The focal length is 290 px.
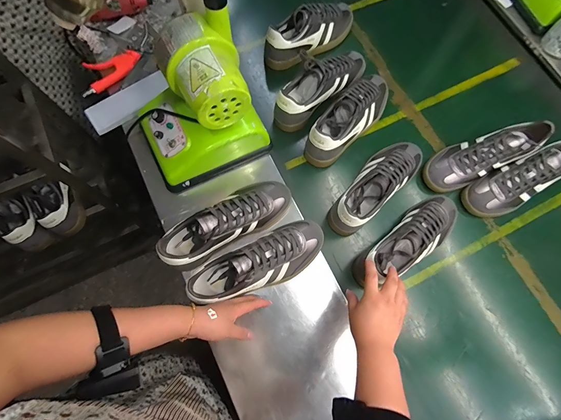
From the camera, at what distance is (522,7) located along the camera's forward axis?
2.577 ft

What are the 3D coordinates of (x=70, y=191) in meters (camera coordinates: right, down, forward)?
(-0.506, -0.044, 0.715)

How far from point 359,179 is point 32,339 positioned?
0.567 meters

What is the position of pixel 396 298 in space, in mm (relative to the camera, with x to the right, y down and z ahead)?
(180, 138, 453)

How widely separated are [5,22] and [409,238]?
0.944 m

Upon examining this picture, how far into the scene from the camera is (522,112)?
0.889 m

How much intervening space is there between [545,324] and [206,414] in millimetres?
678

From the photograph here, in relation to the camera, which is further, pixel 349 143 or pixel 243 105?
pixel 349 143

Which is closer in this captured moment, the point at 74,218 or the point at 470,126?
the point at 74,218

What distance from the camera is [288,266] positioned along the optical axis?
53.5cm

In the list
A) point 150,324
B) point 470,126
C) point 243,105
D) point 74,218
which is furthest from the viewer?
point 470,126

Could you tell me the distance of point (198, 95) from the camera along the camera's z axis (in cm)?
45.3

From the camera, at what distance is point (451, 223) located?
2.009 feet

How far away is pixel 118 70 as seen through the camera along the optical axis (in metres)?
0.674

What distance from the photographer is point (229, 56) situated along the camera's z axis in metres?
0.478

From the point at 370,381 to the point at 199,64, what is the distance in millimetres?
502

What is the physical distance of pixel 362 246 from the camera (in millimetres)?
625

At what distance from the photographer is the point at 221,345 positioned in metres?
0.667

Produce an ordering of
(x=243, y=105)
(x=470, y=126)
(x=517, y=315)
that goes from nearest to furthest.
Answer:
(x=243, y=105) → (x=517, y=315) → (x=470, y=126)

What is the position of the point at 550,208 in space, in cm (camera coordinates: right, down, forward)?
(61.6, -0.3, 66.6)

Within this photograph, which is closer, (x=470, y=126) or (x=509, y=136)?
(x=509, y=136)

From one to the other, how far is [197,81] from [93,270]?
107.8cm

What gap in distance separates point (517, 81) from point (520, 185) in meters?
0.490
